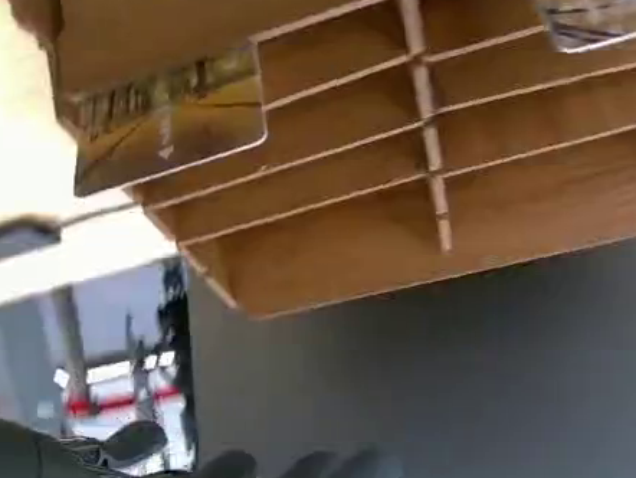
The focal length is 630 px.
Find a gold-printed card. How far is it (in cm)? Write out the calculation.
Position in the image: (170, 118)
Edges: (76, 145), (262, 93)
Apparent size = sqrt((262 - 76)**2 + (145 - 93)**2) = 193 px
Physical size ~ 5.5 cm
Depth = focal length * physical size / apparent size = 630 * 5.5 / 193 = 18.0 cm
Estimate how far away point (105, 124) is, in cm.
17.6
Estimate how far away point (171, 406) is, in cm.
252.6
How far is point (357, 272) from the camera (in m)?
0.278
